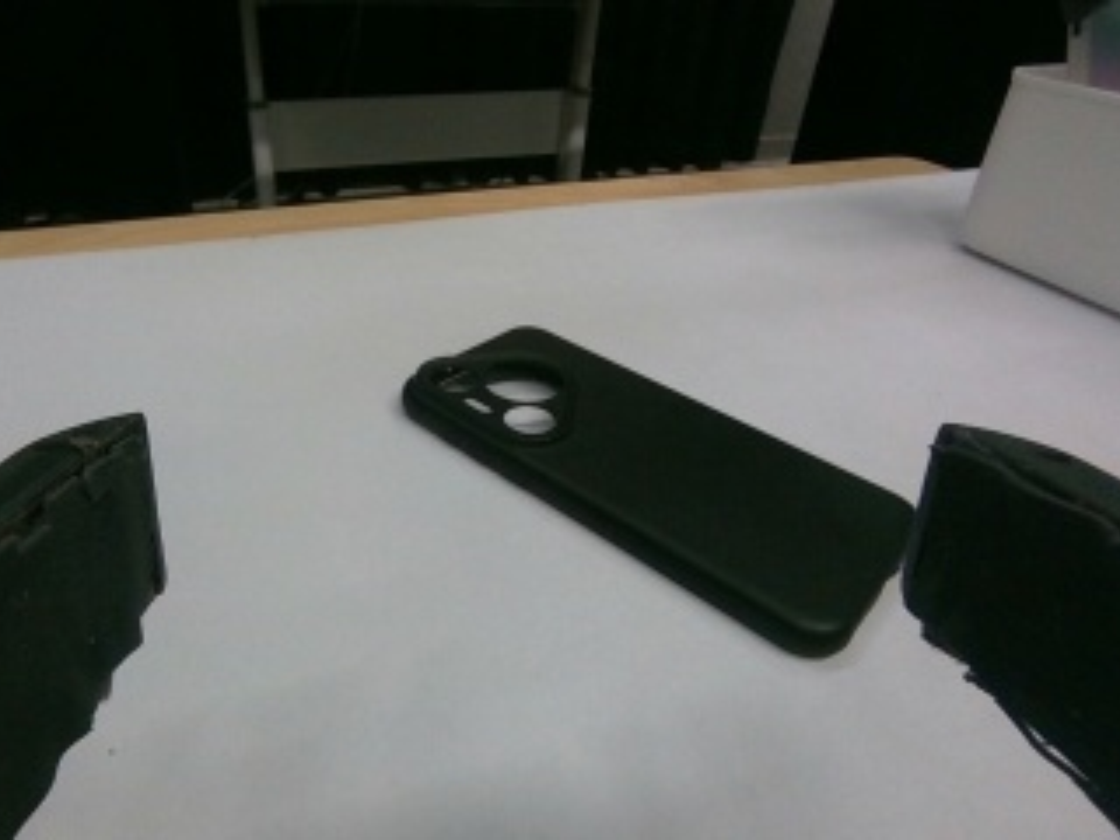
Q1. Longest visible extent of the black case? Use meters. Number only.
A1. 0.159

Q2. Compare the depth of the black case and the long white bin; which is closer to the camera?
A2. black case

